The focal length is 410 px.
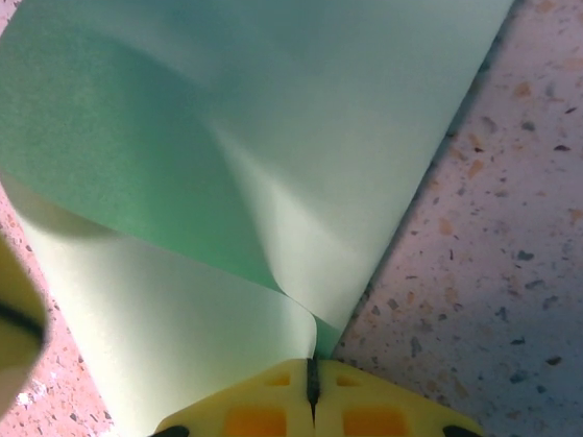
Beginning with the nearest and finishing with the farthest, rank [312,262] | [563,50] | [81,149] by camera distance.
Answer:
[563,50]
[312,262]
[81,149]

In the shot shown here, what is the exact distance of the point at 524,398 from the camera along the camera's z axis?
0.074 meters

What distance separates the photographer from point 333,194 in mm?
82

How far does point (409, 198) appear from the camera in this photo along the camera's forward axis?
0.254 feet

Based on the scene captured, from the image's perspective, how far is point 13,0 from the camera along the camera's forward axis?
4.50 inches

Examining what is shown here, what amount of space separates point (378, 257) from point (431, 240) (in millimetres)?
11

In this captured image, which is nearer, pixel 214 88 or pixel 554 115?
pixel 554 115

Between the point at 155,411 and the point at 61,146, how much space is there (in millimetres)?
78

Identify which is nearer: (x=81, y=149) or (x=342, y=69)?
(x=342, y=69)

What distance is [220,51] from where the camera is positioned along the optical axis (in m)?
0.088

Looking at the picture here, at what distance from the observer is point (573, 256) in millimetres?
67

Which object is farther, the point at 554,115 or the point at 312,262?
the point at 312,262

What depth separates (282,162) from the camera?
0.086 meters

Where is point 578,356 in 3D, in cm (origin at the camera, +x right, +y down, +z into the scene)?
(5.1, 2.5, 6.9)

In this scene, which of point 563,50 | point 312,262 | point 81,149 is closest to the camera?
point 563,50

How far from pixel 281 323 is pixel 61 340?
0.273 feet

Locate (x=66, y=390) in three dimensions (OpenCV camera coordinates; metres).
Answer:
(-0.075, 0.057, 0.137)

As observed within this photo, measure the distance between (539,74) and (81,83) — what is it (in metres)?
0.100

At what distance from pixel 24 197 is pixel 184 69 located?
2.61 inches

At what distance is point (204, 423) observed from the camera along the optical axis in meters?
0.063

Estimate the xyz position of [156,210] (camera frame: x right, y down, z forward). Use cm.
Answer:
(-3.3, -0.2, 10.3)

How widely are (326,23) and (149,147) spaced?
0.050m

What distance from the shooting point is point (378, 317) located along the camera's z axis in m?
0.084
